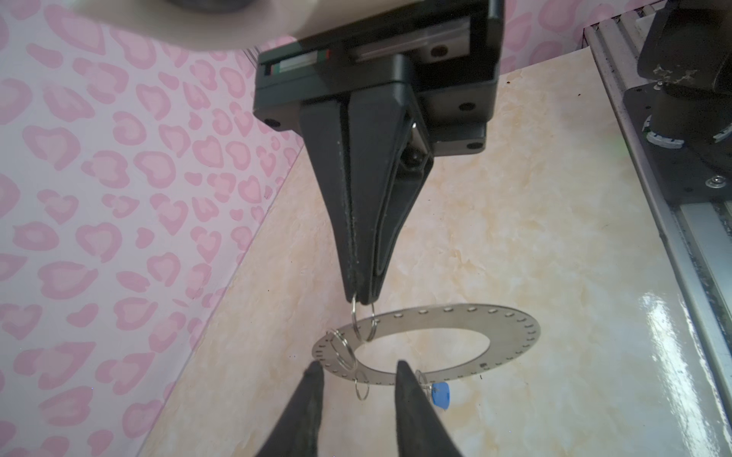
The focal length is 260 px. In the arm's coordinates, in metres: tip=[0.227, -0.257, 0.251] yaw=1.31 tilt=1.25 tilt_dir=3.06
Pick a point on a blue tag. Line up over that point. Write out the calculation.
Blue tag: pixel (440, 397)
Where the gripper would land: (469, 437)
Error right in the image ~ -0.016 m
Error up in the image ~ 0.030 m
Image right, in the arm's axes = (cos(yaw), sin(yaw)) = (cos(1.31), sin(1.31)) = (0.258, 0.966)
Image up, in the arm's axes = (-sin(yaw), cos(yaw)) = (-0.966, 0.258)
Move = error right * image right + error up * image up = -0.016 * (0.258, 0.966) + 0.030 * (-0.966, 0.258) = (-0.033, -0.008) m
New position = tip + move = (0.227, -0.257) + (-0.033, -0.008) = (0.194, -0.265) m
Length of the move = sqrt((-0.033)**2 + (-0.008)**2) = 0.034 m
Lined up before moving (within 0.02 m)? 0.034 >= 0.02, so no
